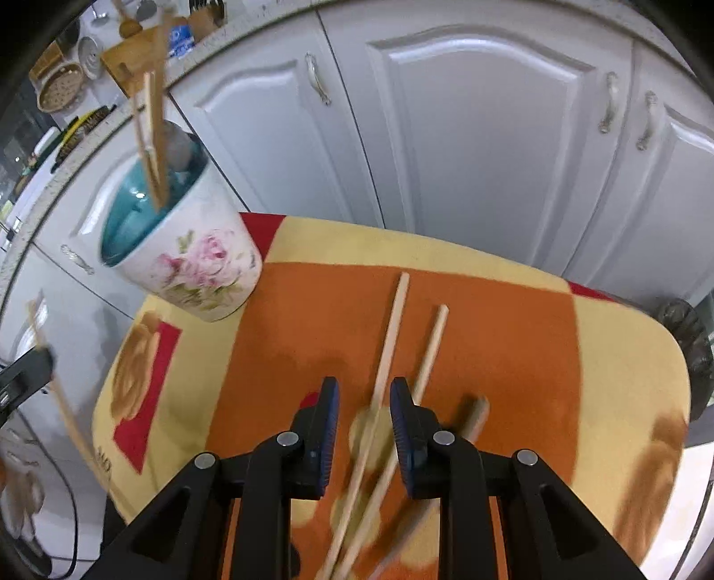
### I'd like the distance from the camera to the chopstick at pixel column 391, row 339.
177 mm

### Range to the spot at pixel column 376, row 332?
186 mm

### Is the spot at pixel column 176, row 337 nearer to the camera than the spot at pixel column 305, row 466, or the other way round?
The spot at pixel column 305, row 466

